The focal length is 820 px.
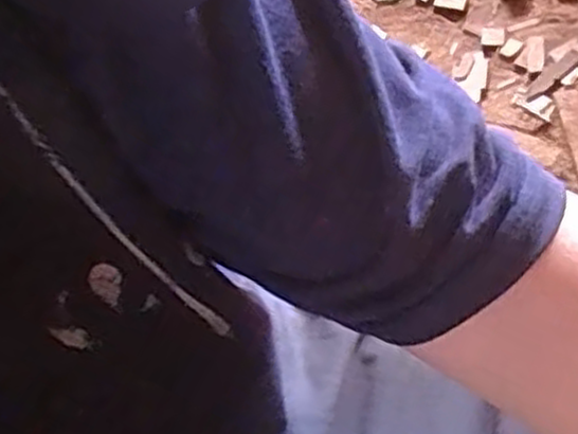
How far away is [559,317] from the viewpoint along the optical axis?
26.2 centimetres

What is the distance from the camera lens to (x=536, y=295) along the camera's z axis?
0.867ft

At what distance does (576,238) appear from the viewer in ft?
0.854

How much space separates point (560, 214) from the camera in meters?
0.262

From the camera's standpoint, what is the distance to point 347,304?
30.6 centimetres

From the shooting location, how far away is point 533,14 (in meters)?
0.917

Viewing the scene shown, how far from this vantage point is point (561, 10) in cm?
90.3

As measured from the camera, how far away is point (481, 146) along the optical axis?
0.868ft

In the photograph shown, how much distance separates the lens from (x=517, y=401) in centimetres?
28.1
